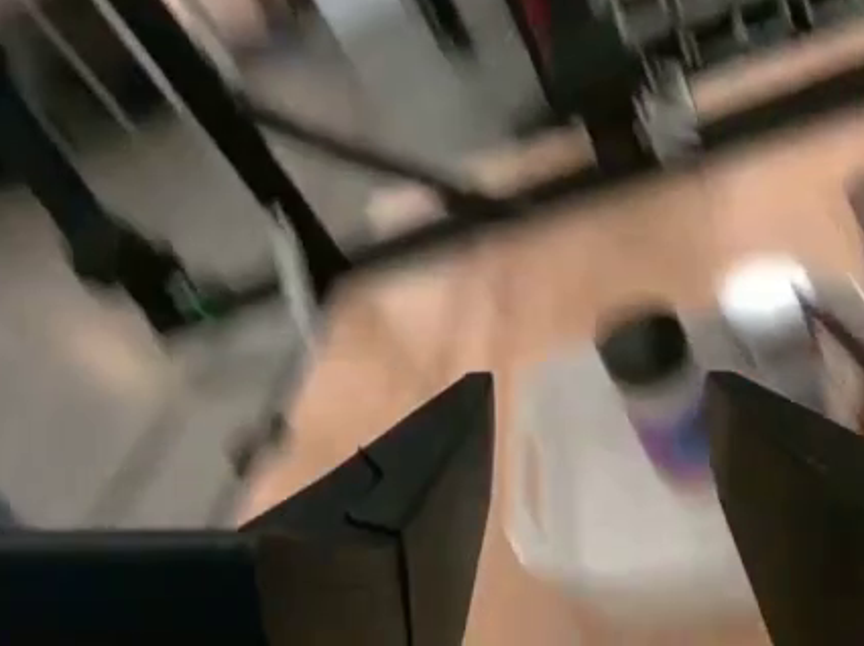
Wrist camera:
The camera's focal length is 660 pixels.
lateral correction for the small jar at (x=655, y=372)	right
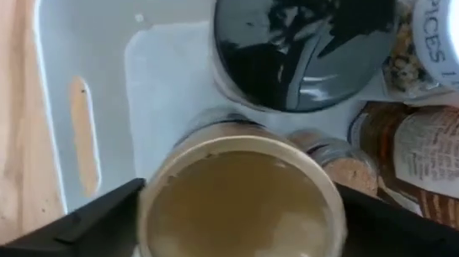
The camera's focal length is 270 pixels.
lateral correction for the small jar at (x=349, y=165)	right
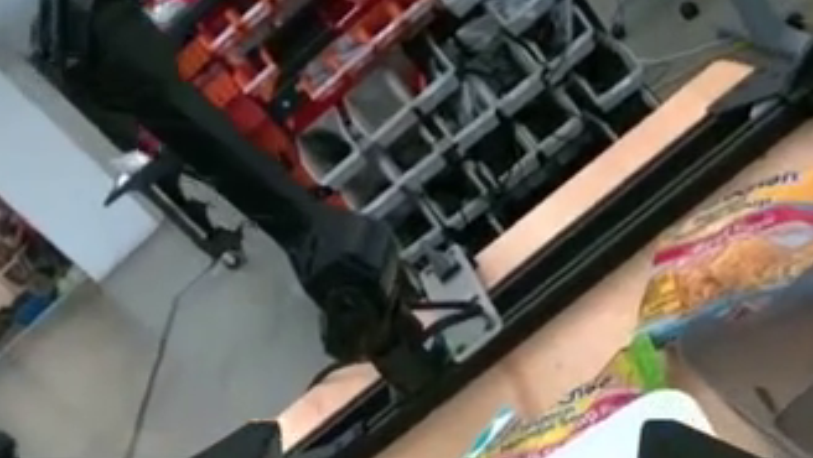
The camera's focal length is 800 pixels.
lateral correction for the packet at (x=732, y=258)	right
